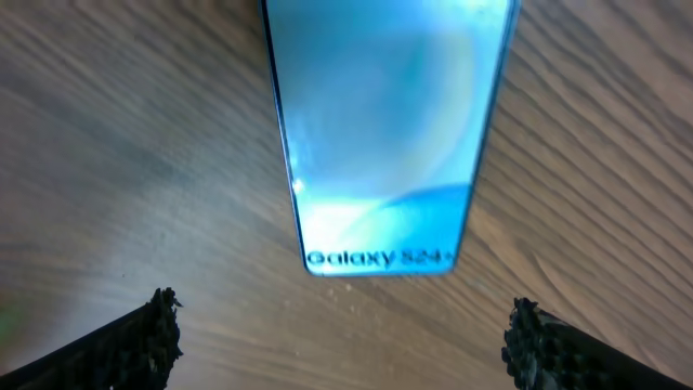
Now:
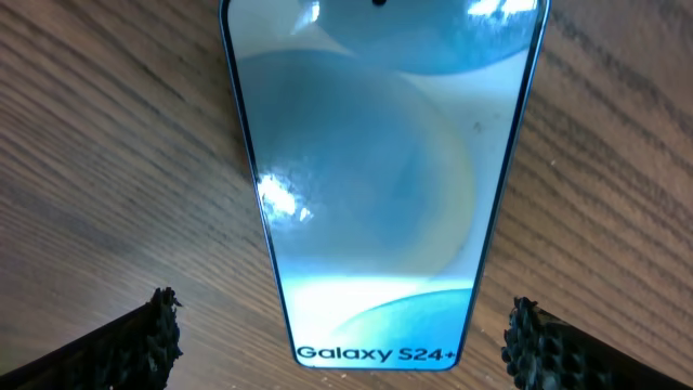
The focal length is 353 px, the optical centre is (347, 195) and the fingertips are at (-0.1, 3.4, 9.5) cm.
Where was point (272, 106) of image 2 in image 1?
out of view
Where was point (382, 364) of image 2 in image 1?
[386, 269]
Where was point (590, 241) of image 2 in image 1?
[576, 135]
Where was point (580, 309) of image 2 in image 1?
[566, 209]
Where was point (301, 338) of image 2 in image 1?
[311, 245]
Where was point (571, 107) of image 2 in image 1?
out of view
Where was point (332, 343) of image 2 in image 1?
[340, 247]
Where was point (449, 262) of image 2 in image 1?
[448, 156]
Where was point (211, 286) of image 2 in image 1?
[227, 195]
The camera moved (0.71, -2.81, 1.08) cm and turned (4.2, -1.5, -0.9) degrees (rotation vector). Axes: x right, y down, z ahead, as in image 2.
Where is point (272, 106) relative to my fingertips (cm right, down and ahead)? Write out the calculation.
Same point in image 1: out of view, so can't triangulate
Depth by eye ≈ 9.2 cm
Right of the camera = (x - centre x) * depth / focal length = (272 - 347) * 9.2 / 353 = -2.0 cm
Down from the camera = (y - centre y) * depth / focal length = (106 - 195) * 9.2 / 353 = -2.3 cm
From the fingertips = (right, down, depth) - fingertips = (-2.0, -2.3, 9.2) - (-0.1, 3.4, 9.5) = (-1.9, -5.7, -0.3) cm
Between the fingers? no
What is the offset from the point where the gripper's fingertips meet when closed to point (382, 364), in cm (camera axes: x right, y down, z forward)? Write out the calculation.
Same point in image 1: (386, 269)
Lens distortion: small
Without the rotation = (386, 269) rotated by (-4.2, 1.5, 0.9) degrees = (395, 297)
Shift in y = 297 - 364 = -67 px
Pixels from centre = 297 - 195 = 102 px
Depth = (focal length * move down - pixels from centre * move ahead) / shift = (353 * (-2.81) - 102 * 1.08) / (-67) = (-991.93 - 110.16) / (-67) = -1102.09 / (-67) = 16.4 cm
Right of the camera = (x - centre x) * depth / focal length = (382 - 347) * 16.4 / 353 = 1.6 cm
Down from the camera = (y - centre y) * depth / focal length = (364 - 195) * 16.4 / 353 = 7.9 cm
From the fingertips = (right, down, depth) - fingertips = (1.6, 7.9, 16.4) - (-0.1, 3.4, 9.5) = (1.7, 4.5, 6.9) cm
Between the fingers? no
